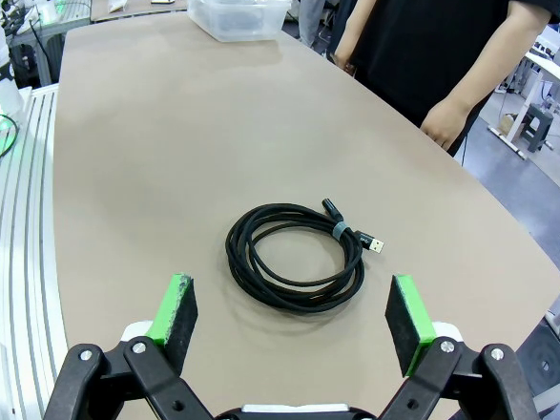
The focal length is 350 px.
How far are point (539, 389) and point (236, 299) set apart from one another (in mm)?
1008

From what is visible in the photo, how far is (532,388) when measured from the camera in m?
0.709

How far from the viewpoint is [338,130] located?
1.753ft

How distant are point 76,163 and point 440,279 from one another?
0.477m

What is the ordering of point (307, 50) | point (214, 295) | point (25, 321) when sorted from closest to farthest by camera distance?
point (214, 295), point (25, 321), point (307, 50)

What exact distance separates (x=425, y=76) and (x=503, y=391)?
2.635 ft

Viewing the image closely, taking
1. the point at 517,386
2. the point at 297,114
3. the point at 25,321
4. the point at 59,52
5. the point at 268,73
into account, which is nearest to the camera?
the point at 517,386

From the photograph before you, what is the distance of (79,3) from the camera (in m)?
1.628

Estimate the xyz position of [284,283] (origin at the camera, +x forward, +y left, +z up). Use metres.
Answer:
(0.302, -0.004, -0.065)

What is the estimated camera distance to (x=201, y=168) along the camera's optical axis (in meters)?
0.425

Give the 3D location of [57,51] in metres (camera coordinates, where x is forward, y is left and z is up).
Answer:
(1.530, 1.268, 0.928)

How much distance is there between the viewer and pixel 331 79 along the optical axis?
0.681 metres

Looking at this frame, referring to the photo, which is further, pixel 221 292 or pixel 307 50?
pixel 307 50

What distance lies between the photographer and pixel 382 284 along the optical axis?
0.338 meters

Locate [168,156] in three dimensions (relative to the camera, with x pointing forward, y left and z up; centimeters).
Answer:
(43.5, 14.7, 7.2)

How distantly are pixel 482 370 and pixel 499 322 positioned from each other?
0.313 metres

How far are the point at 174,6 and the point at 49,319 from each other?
1.480 metres

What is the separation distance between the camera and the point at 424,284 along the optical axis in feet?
1.131

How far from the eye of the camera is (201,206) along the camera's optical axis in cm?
37.9

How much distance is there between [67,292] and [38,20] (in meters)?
1.900

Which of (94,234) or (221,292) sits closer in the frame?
(221,292)

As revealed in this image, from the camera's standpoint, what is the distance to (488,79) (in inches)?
22.17

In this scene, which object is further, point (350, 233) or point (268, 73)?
point (268, 73)
